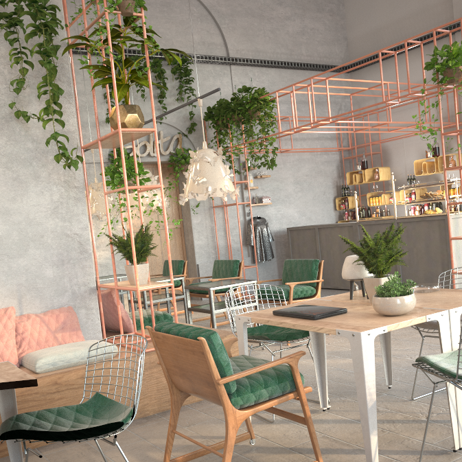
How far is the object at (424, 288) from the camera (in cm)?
426.4
